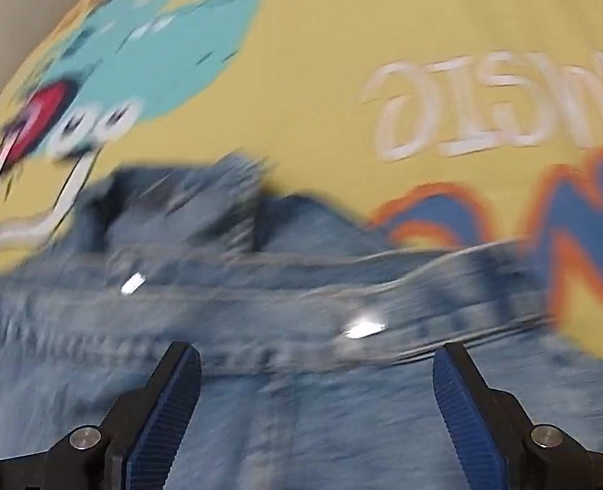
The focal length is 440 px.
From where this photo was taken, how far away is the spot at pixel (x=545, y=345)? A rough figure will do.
17cm
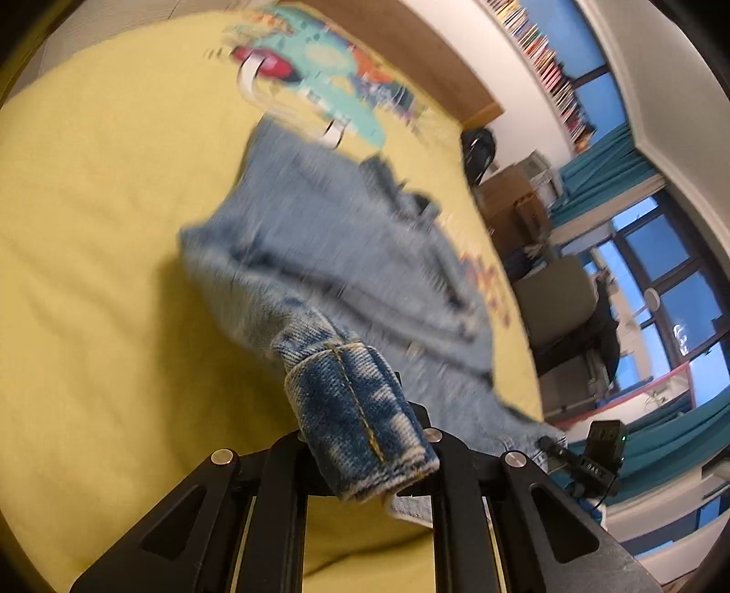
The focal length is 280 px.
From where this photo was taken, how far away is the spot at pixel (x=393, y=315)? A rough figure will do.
34cm
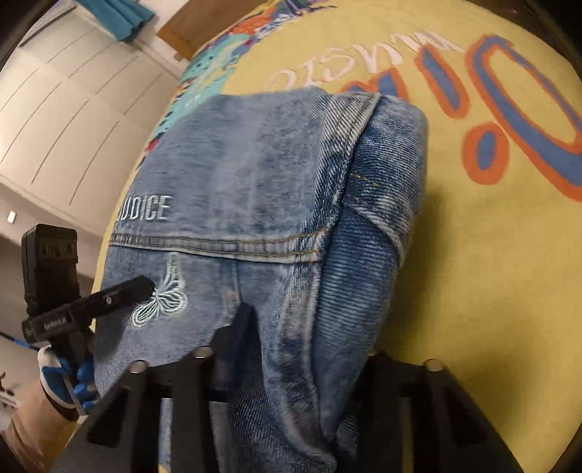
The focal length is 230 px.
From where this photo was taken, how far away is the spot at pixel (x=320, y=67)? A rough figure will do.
23cm
